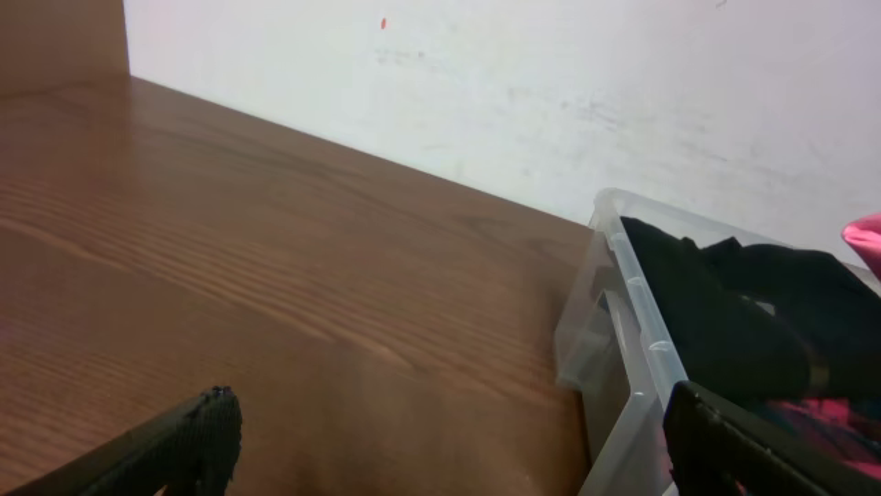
State whether the dark garment near (803, 314) appears left or right of the gripper. -> right
Question for the scene: gripper goes 260 millimetres ahead in its facing direction — is the dark garment near (803, 314) still beyond it? -> no
